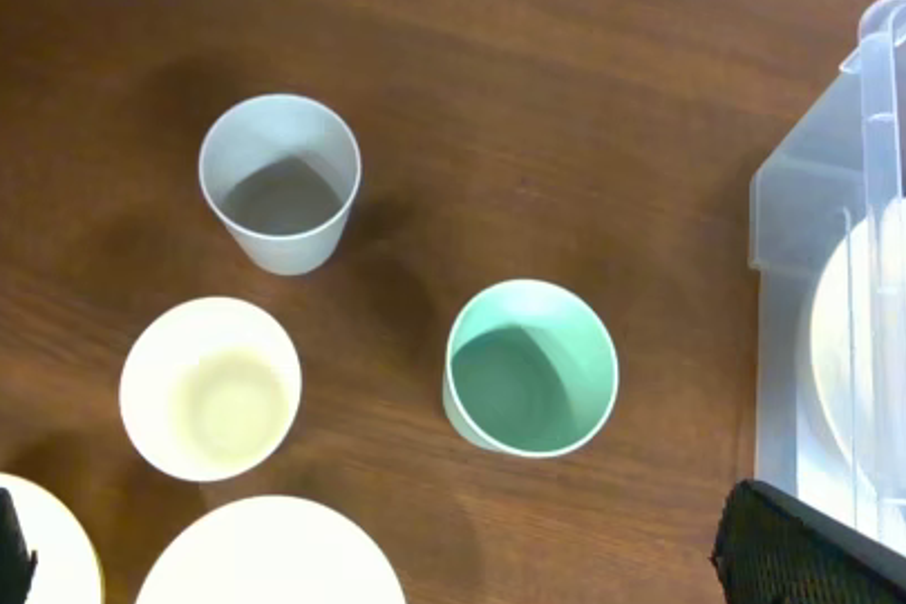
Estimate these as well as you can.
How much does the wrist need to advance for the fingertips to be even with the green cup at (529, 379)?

25.6 centimeters

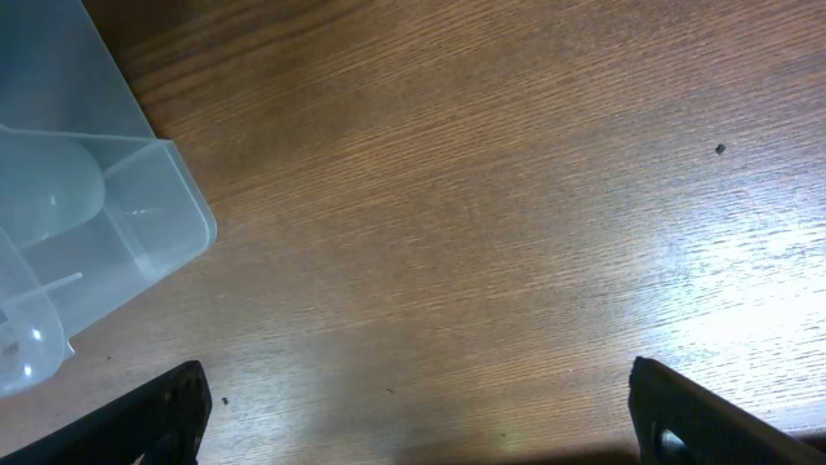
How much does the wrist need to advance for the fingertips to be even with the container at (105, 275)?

19.2 centimeters

